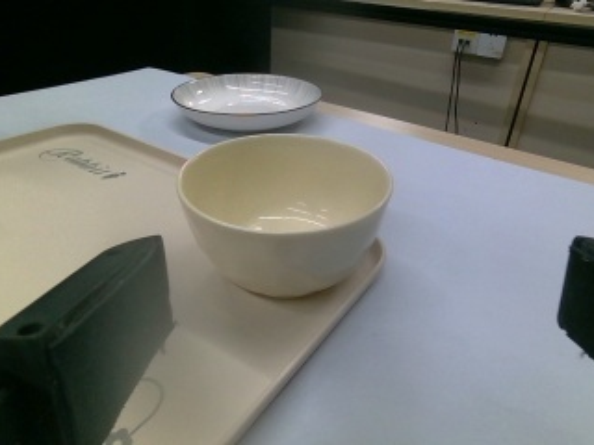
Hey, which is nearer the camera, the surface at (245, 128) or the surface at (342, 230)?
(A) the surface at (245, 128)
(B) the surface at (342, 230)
(B) the surface at (342, 230)
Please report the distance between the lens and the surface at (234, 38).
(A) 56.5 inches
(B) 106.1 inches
(A) 56.5 inches
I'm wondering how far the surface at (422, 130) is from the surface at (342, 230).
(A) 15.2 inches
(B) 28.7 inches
(A) 15.2 inches
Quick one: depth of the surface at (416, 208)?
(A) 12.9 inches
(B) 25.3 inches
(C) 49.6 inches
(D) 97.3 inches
(A) 12.9 inches
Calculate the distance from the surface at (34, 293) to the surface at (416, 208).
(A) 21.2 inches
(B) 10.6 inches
(B) 10.6 inches
